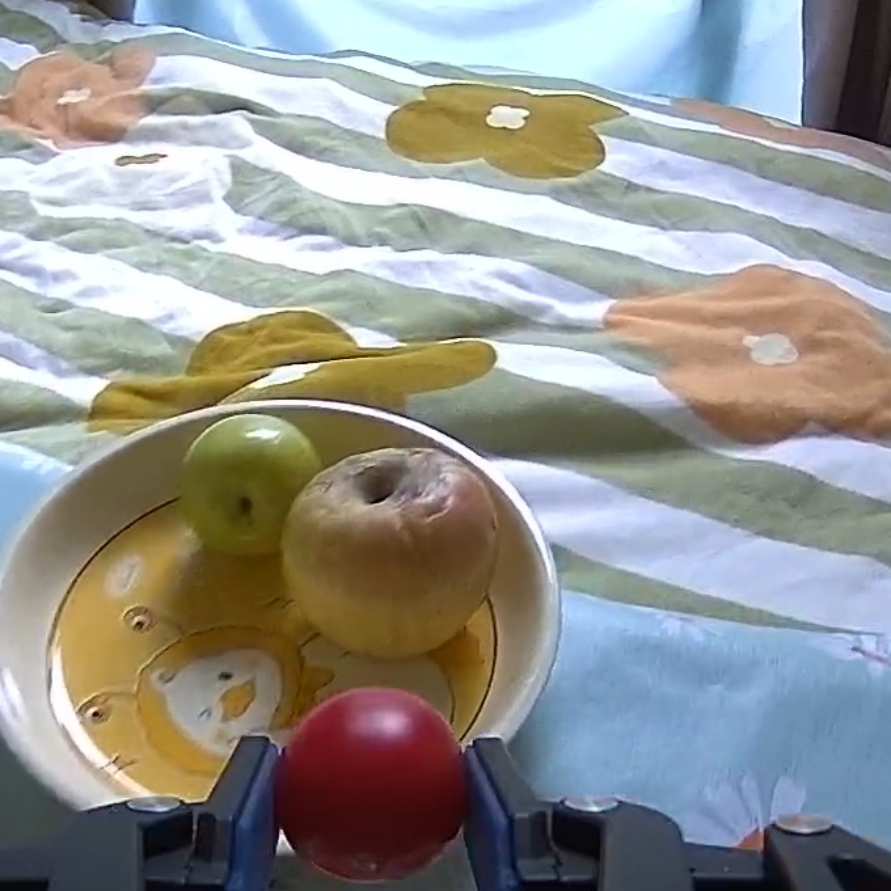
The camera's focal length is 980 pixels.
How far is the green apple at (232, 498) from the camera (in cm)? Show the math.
Physical size ≈ 5.5 cm
Edge pixels: (207, 546), (276, 417)
Apparent size = √((276 - 207)² + (546 - 417)²) = 146 px
Depth = focal length × physical size / apparent size = 980 × 5.5 / 146 = 36.9 cm
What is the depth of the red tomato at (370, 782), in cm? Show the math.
Physical size ≈ 2.7 cm
Edge pixels: (370, 688), (370, 879)
Apparent size = 879 - 688 = 191 px
Depth = focal length × physical size / apparent size = 980 × 2.7 / 191 = 13.9 cm
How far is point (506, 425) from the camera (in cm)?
70.3
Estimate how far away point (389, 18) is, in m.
1.473
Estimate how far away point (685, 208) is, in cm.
95.2
